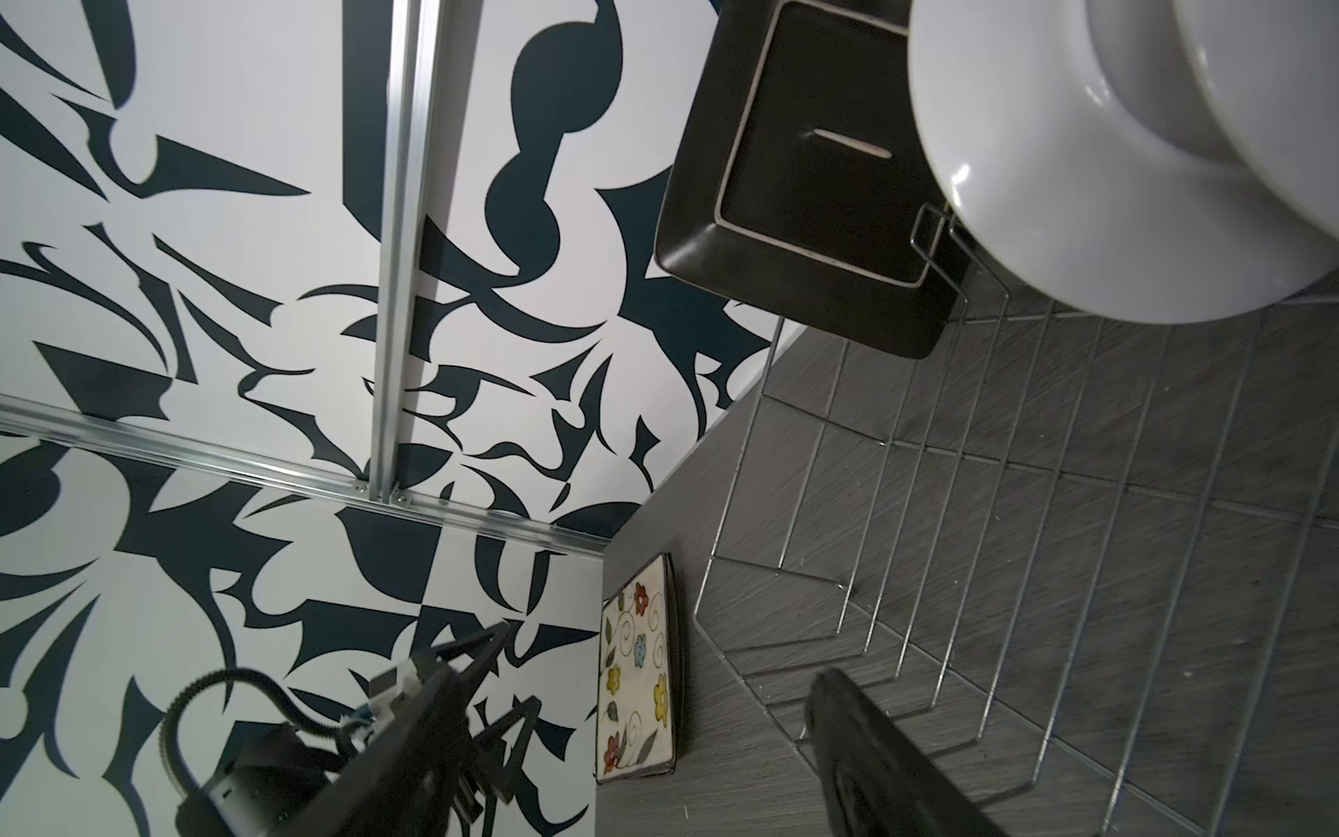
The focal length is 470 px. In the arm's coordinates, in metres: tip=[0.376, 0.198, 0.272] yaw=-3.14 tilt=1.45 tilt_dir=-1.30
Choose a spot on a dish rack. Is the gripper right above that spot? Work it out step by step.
Dish rack: at (1053, 553)
Spot straight below the gripper: (1288, 798)
Offset right in the picture ≈ -0.016 m
Offset up in the picture ≈ 0.100 m
Picture right, in the arm's axes = (cos(yaw), sin(yaw)) = (cos(-3.14), sin(-3.14)) = (-1.000, -0.002)
Picture up, in the arm's axes = (-sin(yaw), cos(yaw)) = (0.002, -1.000)
Move = offset right * picture right + offset up * picture up = -0.016 * (-1.000, -0.002) + 0.100 * (0.002, -1.000) = (0.016, -0.100) m
Goal = tip + move = (0.376, 0.198) + (0.016, -0.100) = (0.392, 0.098) m
Length of the move = sqrt(0.016^2 + (-0.100)^2) = 0.101 m
Lined up (within 0.02 m)? 0.101 >= 0.02, so no
